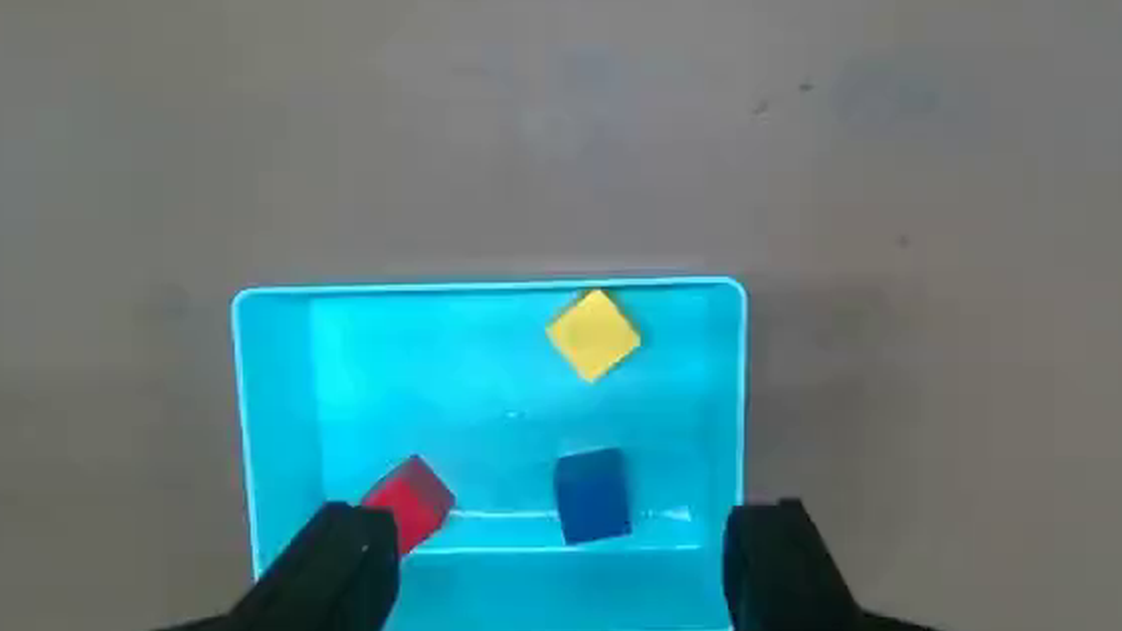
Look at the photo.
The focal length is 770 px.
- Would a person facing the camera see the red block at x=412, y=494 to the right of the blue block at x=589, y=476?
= yes
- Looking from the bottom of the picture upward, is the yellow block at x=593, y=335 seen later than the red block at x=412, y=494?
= yes
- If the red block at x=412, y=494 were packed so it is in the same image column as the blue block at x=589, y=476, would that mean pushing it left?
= no
